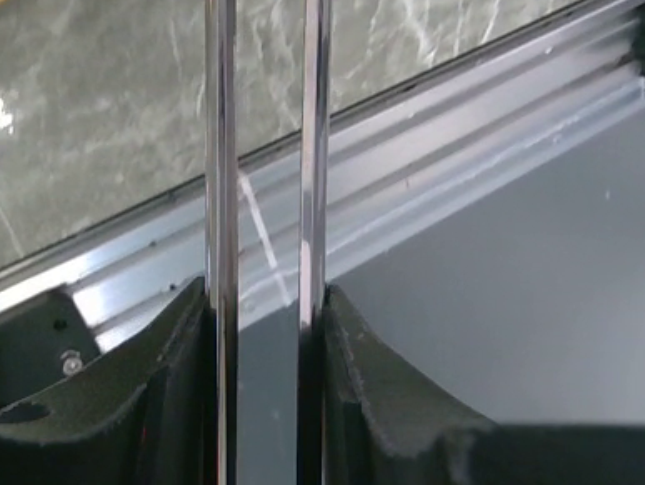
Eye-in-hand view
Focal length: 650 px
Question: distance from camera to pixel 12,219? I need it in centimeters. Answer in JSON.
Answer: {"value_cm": 29.8}

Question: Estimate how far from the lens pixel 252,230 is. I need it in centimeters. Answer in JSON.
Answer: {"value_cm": 36.4}

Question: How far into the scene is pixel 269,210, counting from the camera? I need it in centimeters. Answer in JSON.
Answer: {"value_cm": 36.5}

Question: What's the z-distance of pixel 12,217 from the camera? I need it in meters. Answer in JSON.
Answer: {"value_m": 0.298}

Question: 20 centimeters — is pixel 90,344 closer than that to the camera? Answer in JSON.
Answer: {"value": false}

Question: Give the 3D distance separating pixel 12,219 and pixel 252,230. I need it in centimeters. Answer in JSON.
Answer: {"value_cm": 12.4}

